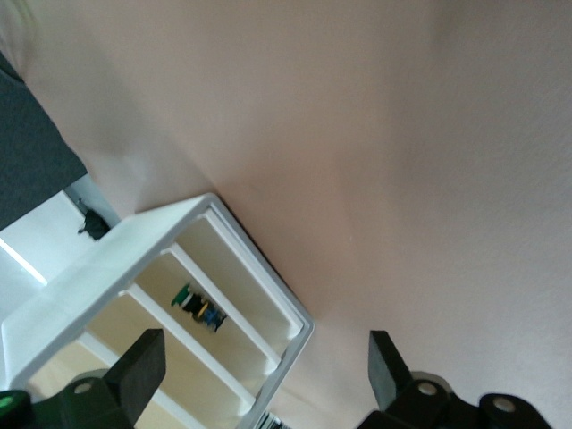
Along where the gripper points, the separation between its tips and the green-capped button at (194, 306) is 33.5 centimeters.
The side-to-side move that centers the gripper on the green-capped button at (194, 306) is 12.9 centimeters left.
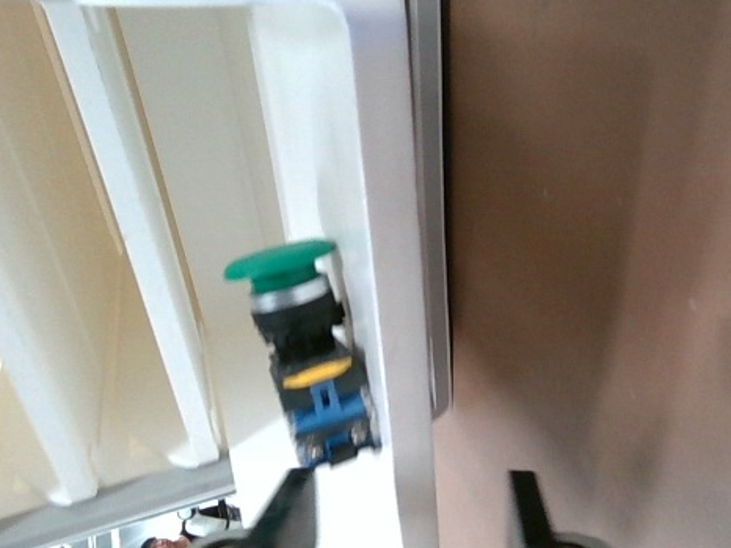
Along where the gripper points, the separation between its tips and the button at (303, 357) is 4.8 centimeters.
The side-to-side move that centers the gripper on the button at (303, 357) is 3.9 centimeters left.
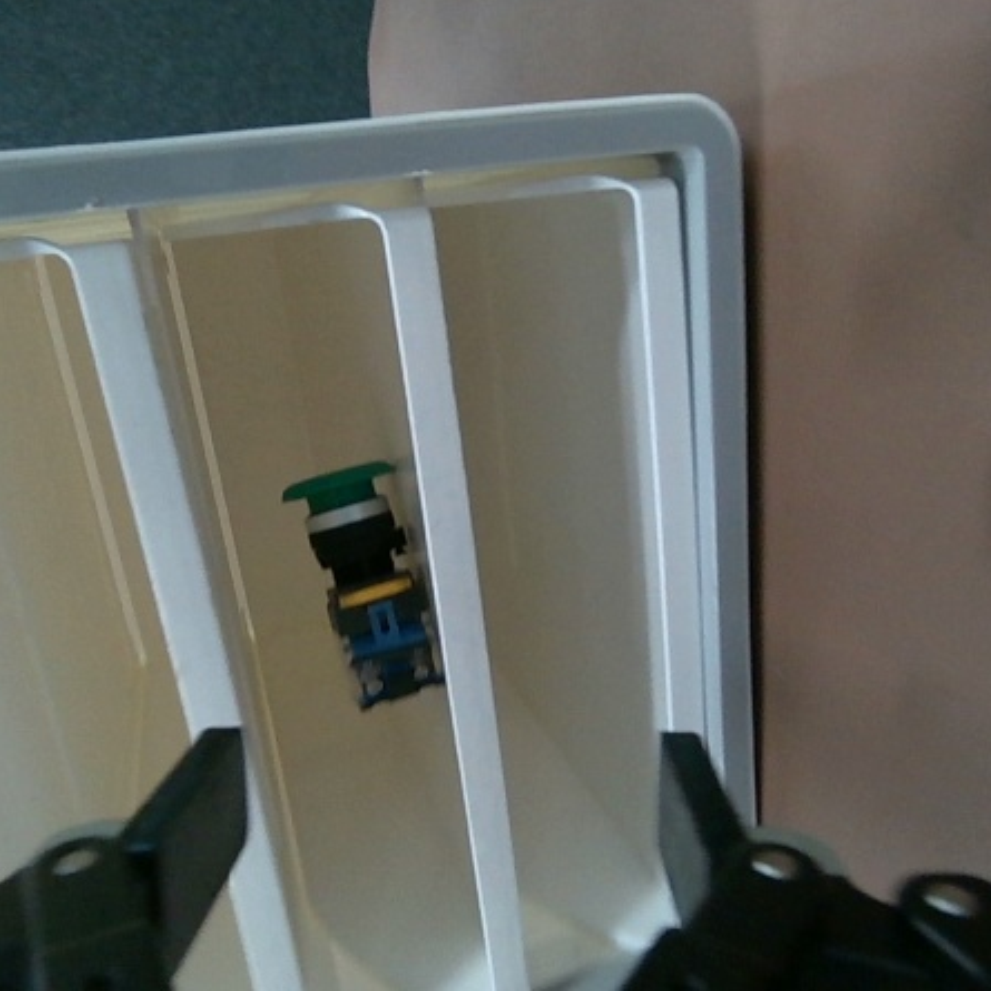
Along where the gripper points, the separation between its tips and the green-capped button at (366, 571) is 12.2 centimeters.
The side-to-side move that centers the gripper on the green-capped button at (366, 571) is 3.5 centimeters left.
